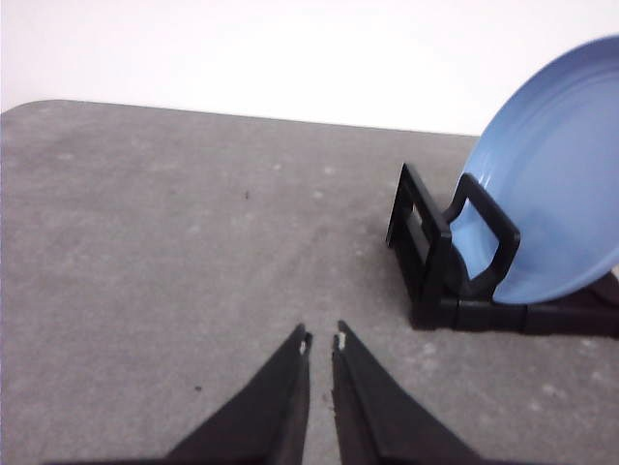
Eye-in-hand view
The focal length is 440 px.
Looking at point x=165, y=183 and point x=403, y=246, the one further back is point x=165, y=183.
Looking at point x=299, y=381 and point x=132, y=106, the one further back is point x=132, y=106.
Looking at point x=348, y=228 and point x=21, y=97, the one further back is point x=21, y=97.
The camera is separated from point x=166, y=387 by 9.9 inches.
